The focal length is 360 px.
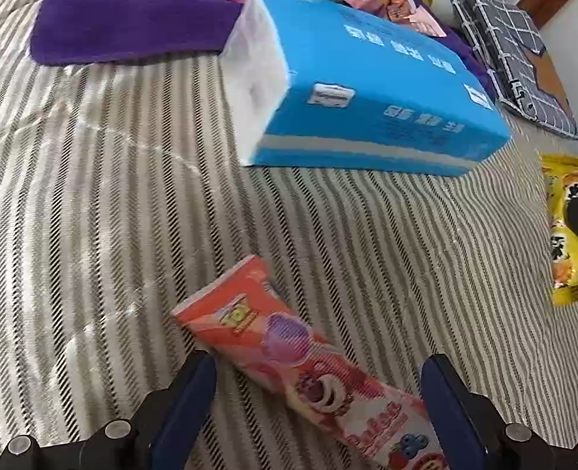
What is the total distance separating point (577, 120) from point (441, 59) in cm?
59.3

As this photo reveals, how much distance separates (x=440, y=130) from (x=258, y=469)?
0.576ft

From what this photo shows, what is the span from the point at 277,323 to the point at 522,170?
316mm

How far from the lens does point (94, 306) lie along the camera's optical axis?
11.4 centimetres

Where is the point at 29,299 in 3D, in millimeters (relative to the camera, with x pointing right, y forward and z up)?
(-93, 104, -20)

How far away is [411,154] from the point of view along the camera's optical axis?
190 mm

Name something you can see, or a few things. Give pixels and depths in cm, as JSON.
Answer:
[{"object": "blue tissue pack", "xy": [372, 92], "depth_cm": 14.0}, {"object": "long pink snack wrapper", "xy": [307, 365], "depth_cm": 11.1}]

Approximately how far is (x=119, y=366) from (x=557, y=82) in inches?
27.91

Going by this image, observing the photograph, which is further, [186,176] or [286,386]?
[186,176]

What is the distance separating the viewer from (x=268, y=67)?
139mm

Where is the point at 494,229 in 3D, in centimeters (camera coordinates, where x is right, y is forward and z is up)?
(14.2, 22.4, 0.6)

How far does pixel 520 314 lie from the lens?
0.653 feet

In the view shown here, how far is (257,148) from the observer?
0.511 ft

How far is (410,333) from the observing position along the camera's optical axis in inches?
6.22

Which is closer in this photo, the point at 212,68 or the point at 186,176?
the point at 186,176

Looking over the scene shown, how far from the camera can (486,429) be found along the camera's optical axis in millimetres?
68

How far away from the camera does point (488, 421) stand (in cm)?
7.0
